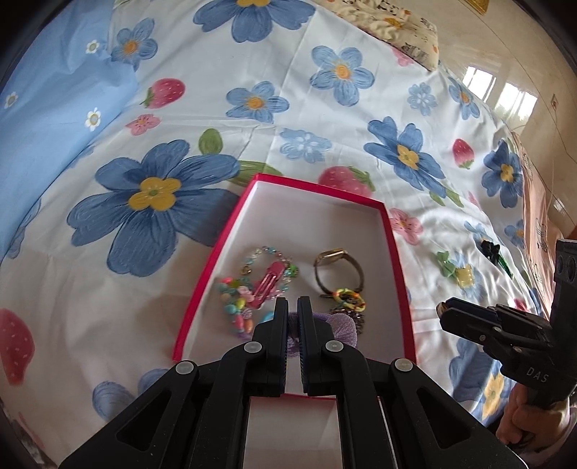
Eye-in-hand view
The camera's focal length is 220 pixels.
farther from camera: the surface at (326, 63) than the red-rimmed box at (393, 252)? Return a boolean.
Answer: true
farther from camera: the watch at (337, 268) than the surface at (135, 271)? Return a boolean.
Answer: true
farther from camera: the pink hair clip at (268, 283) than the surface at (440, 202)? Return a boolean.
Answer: false
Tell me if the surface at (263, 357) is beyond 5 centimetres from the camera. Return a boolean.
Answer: true
